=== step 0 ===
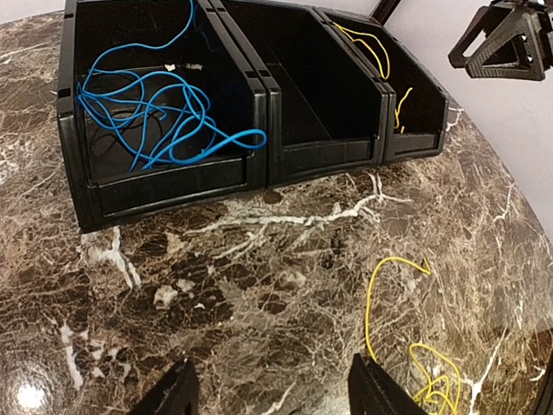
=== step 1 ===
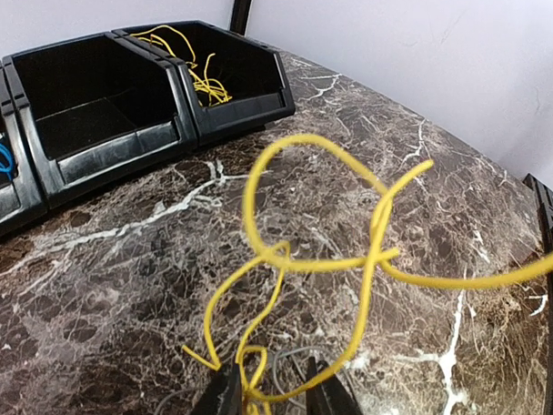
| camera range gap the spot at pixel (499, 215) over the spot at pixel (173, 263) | 14 centimetres. |
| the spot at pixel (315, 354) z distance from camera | 16 centimetres. |
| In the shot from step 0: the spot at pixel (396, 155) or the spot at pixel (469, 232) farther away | The spot at pixel (469, 232). |
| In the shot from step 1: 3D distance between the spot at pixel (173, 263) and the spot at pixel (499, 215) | 37 centimetres. |
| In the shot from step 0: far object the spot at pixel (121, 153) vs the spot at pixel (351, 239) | The spot at pixel (351, 239). |
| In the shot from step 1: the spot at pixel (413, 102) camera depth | 55 centimetres. |
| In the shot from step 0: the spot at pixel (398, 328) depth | 23 centimetres. |
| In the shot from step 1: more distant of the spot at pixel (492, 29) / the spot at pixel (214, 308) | The spot at pixel (492, 29). |
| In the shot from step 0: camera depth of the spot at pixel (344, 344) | 20 centimetres. |
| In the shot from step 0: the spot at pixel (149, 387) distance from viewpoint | 15 centimetres. |
